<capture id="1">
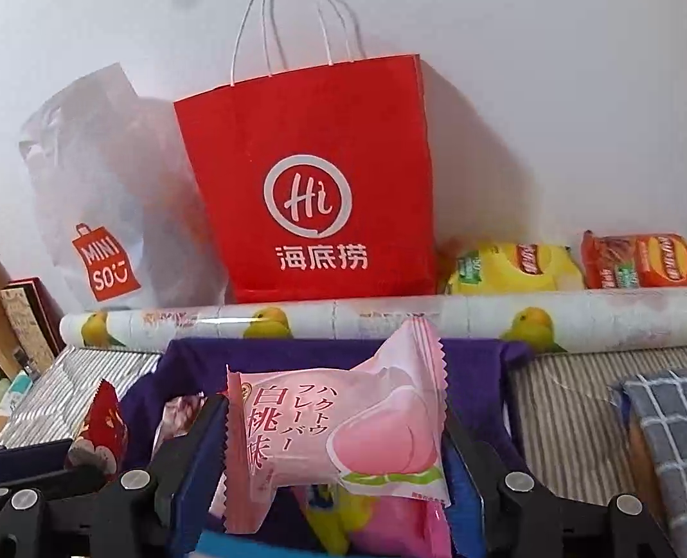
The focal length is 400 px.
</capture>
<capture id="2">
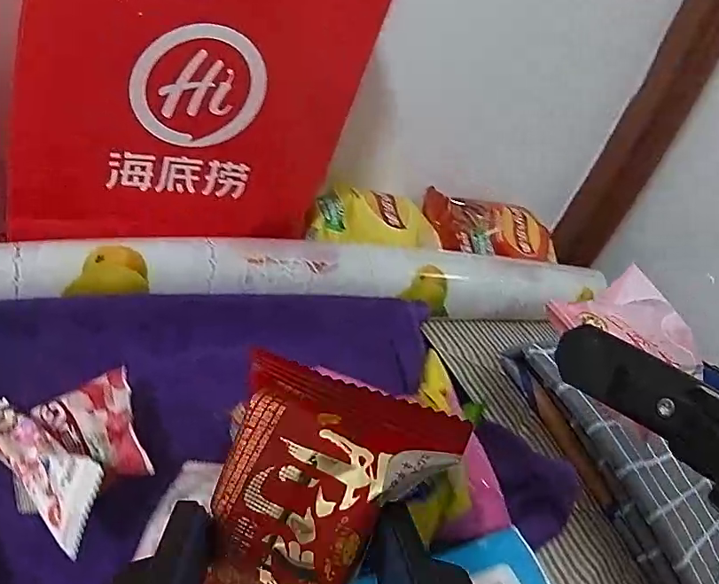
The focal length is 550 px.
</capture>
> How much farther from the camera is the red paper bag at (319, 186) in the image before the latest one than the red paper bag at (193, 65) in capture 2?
5.3 cm
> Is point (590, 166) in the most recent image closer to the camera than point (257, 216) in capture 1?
nope
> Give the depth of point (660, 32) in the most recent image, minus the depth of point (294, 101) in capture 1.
26.8 cm
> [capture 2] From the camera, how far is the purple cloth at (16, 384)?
26.0 cm
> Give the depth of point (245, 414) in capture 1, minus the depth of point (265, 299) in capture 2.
-25.7 cm
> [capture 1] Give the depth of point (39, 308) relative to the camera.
67.8 cm
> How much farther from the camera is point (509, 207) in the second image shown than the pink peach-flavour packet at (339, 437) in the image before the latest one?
53.9 cm
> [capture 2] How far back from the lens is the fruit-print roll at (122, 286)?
30.4 cm
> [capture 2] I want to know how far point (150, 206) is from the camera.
35.0 cm
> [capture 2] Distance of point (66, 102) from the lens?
27.6 cm
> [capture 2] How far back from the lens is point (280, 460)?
11.1 cm
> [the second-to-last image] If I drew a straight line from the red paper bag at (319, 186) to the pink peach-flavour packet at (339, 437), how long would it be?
28.8 cm
